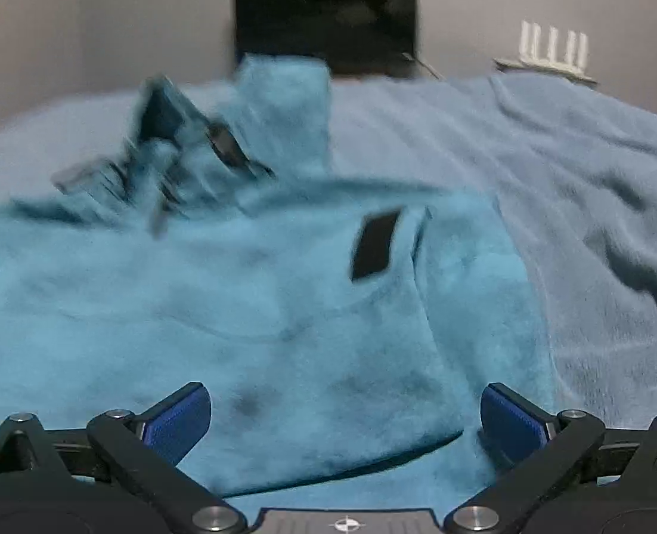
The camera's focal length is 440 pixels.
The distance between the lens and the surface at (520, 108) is 67 cm.
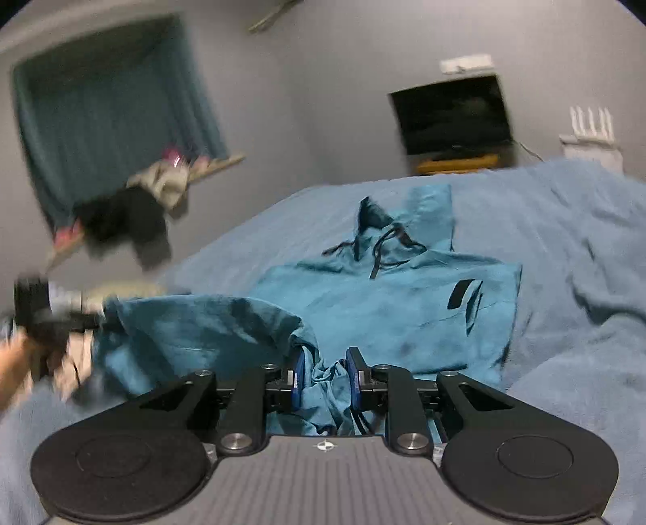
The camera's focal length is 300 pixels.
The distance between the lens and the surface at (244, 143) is 234 cm.
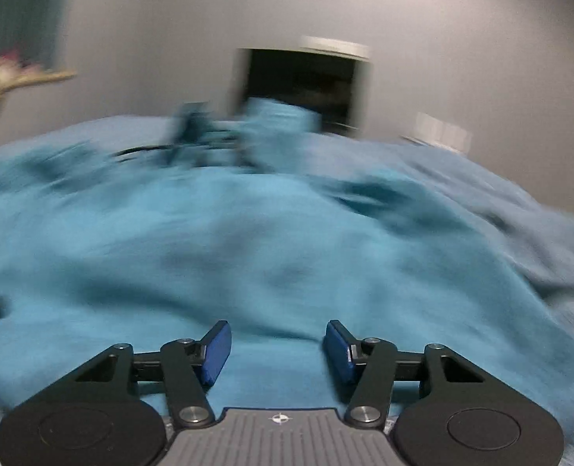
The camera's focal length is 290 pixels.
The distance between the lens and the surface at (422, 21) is 138 cm.
